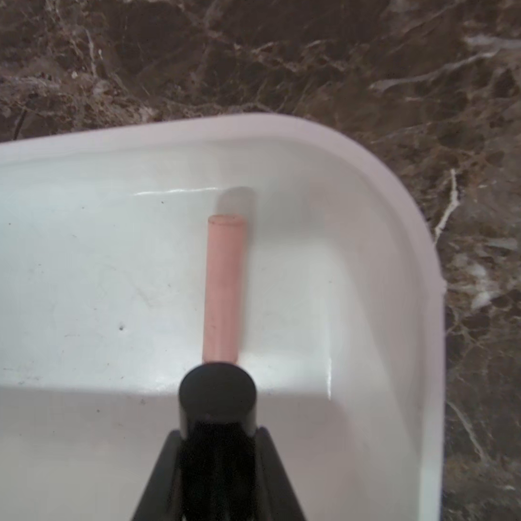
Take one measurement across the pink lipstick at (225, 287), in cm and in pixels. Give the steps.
True size ≈ 1.8 cm
Opposite edges: (205, 287), (243, 288)
Size in pixels = sqrt((243 - 205)^2 + (288 - 287)^2) = 38 px
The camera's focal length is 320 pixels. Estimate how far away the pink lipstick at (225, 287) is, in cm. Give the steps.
Depth = focal length * true size / size in pixels = 320 * 1.8 / 38 = 15.2 cm
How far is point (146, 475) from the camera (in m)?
0.169
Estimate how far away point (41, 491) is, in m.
0.167
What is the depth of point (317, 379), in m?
0.157
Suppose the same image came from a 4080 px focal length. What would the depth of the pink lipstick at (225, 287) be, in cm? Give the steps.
Depth = focal length * true size / size in pixels = 4080 * 1.8 / 38 = 193.3 cm
